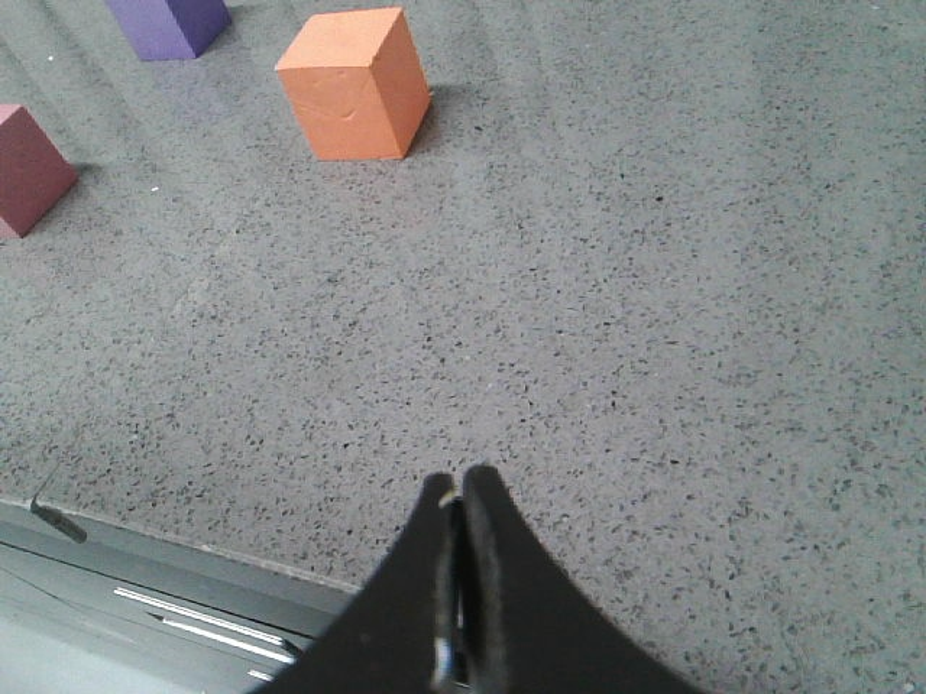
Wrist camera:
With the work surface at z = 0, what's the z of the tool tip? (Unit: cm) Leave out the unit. 13.4
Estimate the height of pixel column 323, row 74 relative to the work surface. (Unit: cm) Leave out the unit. 5.7
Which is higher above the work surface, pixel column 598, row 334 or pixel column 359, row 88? pixel column 359, row 88
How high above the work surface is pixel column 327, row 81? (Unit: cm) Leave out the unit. 5.3
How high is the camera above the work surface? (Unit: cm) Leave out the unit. 24.2
